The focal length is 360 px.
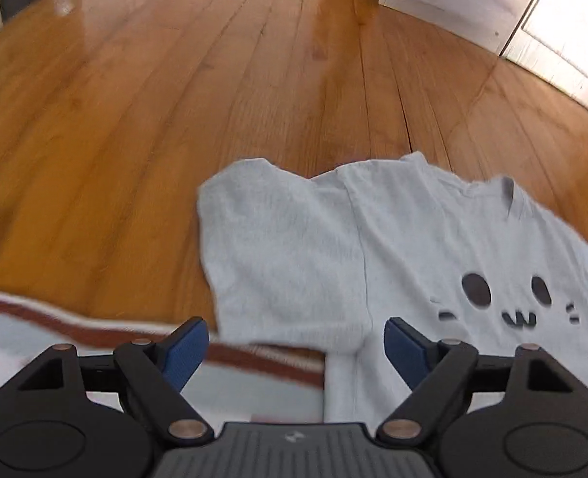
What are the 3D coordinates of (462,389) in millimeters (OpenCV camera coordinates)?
(40, 35, 75)

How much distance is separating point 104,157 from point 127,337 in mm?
205

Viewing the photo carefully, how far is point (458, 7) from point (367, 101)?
2.185 ft

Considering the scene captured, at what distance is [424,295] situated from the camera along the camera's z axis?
1.134ft

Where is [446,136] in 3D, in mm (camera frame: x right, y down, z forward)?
(237, -161, 524)

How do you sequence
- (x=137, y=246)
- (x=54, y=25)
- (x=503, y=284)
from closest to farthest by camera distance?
(x=137, y=246)
(x=503, y=284)
(x=54, y=25)

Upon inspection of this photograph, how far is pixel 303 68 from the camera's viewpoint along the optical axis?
20.96 inches

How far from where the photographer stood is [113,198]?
33.3 centimetres

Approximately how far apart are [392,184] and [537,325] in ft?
0.82

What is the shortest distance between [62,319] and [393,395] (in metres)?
0.29

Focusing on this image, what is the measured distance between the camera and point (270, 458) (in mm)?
53

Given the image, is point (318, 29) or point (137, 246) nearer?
point (137, 246)

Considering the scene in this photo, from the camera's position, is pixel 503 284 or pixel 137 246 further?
pixel 503 284

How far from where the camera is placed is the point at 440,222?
0.41 metres

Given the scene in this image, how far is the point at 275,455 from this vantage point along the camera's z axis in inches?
2.12

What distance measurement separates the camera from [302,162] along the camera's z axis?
1.355 feet

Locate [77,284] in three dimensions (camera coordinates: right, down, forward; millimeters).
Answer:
(-189, 38, 279)

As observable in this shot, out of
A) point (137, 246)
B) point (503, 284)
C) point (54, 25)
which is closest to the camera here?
point (137, 246)

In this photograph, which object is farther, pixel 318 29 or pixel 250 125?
pixel 318 29

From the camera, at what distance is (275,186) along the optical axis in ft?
1.22

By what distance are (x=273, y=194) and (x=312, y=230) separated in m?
0.05

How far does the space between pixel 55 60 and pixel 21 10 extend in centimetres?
33.5

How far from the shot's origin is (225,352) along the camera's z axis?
0.28m
